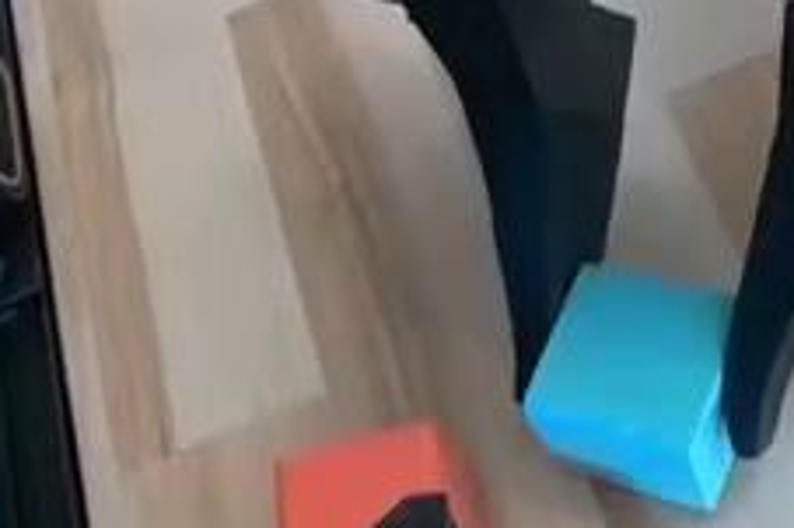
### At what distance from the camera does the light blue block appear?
~7.3 inches

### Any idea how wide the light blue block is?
~1.2 inches

